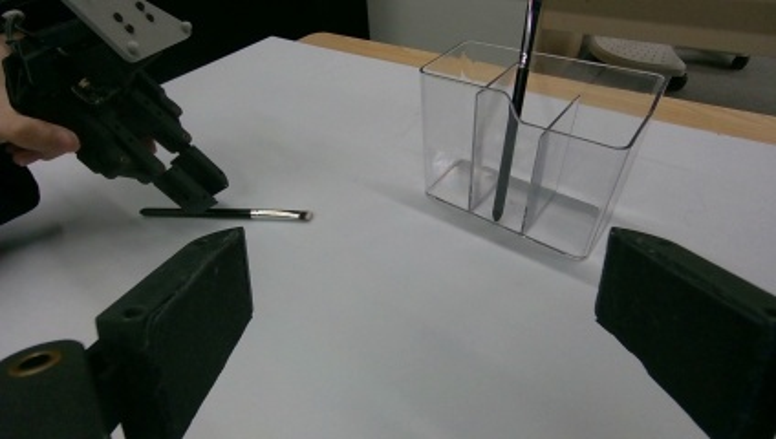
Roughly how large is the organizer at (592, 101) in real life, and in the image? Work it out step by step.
True size ~ 12.7 cm
Opposite edges: (420, 84), (626, 171)
Size in the image = sqrt((626 - 420)**2 + (171 - 84)**2) = 224 px
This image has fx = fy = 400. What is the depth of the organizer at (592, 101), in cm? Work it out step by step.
Distance = focal length * true size / size in the image = 400 * 12.7 / 224 = 22.7 cm
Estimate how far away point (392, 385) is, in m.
0.21
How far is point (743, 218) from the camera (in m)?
0.27
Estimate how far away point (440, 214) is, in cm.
29.9
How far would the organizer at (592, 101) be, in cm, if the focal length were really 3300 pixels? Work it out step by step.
Distance = focal length * true size / size in the image = 3300 * 12.7 / 224 = 187.1 cm
